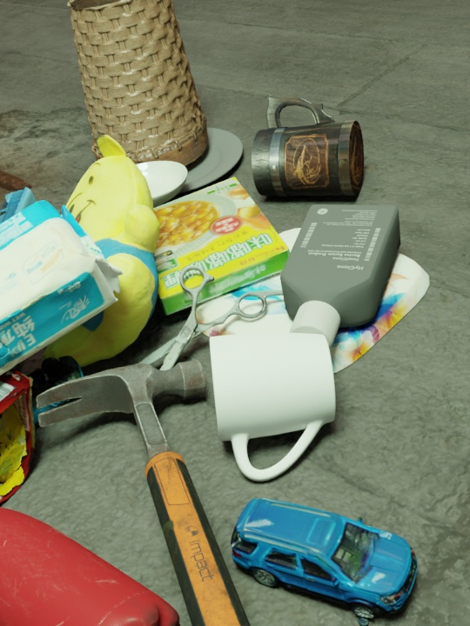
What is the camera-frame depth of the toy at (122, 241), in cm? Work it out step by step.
Opposite edges: (114, 140), (81, 366)
Actual size across the line of sight ≈ 22.0 cm
Size in the image = √((114 - 81)² + (366 - 140)²) = 228 px
Focal length ≈ 800 px
Distance from the camera = focal length × actual size / size in the image = 800 × 22.0 / 228 = 77.2 cm
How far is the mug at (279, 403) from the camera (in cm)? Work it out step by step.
Opposite edges: (270, 332), (270, 480)
Actual size across the line of sight ≈ 11.3 cm
Size in the image = 480 - 332 = 148 px
Distance from the camera = focal length × actual size / size in the image = 800 × 11.3 / 148 = 61.1 cm
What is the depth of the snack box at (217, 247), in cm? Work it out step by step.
Opposite edges: (159, 297), (287, 247)
Actual size across the line of sight ≈ 14.0 cm
Size in the image = √((287 - 159)² + (297 - 247)²) = 137 px
Distance from the camera = focal length × actual size / size in the image = 800 × 14.0 / 137 = 81.8 cm
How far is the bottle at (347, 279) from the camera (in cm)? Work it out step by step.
Opposite edges: (335, 205), (335, 337)
Actual size across the line of sight ≈ 11.6 cm
Size in the image = 337 - 205 = 132 px
Distance from the camera = focal length × actual size / size in the image = 800 × 11.6 / 132 = 70.3 cm
